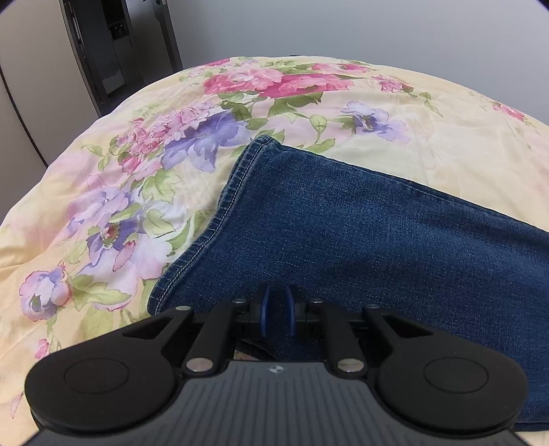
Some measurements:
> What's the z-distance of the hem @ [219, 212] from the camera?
0.193 m.
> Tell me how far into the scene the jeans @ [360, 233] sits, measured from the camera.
0.168 m.
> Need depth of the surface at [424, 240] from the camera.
0.162 m.
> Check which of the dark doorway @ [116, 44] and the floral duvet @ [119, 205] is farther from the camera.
The dark doorway.
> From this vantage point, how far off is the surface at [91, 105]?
1.100 m.
